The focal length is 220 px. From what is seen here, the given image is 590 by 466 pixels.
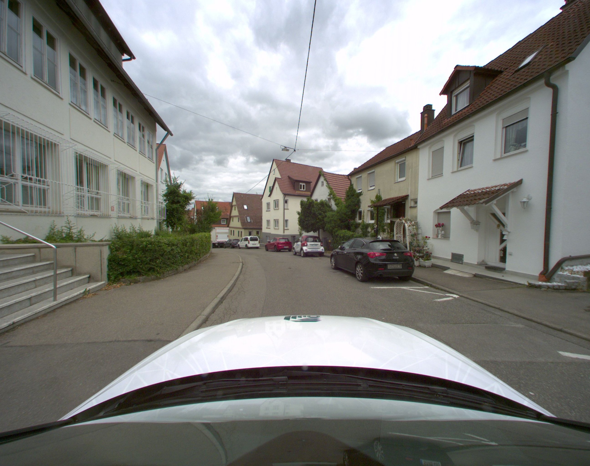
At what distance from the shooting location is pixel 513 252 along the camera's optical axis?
23.3 ft

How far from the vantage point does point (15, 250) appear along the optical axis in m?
4.72

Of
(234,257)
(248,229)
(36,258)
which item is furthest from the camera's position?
(248,229)

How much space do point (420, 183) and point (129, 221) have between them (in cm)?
1464

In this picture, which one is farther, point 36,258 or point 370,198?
point 370,198

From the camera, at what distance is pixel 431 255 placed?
10827mm

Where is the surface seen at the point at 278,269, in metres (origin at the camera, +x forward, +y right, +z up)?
(9.70, -0.90, -1.62)

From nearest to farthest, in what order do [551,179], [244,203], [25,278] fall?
[25,278] < [551,179] < [244,203]

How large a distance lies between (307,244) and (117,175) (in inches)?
429

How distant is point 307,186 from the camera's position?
3378cm

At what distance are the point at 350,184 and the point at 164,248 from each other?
15157 millimetres

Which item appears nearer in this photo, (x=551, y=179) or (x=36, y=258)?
(x=36, y=258)

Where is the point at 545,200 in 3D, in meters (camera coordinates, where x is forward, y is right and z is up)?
(6.22, 6.95, 0.86)

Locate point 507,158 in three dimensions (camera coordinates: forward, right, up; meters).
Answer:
(7.33, 6.92, 2.39)

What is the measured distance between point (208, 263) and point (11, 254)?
675 cm

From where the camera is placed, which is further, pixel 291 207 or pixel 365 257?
pixel 291 207

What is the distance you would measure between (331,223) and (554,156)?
13.0m

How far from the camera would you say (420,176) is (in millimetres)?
11626

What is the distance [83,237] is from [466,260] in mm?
14047

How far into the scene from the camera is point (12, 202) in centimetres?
495

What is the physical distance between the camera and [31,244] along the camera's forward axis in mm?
4944

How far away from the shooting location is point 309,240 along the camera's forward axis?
15860mm

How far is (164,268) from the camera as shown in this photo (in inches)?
275
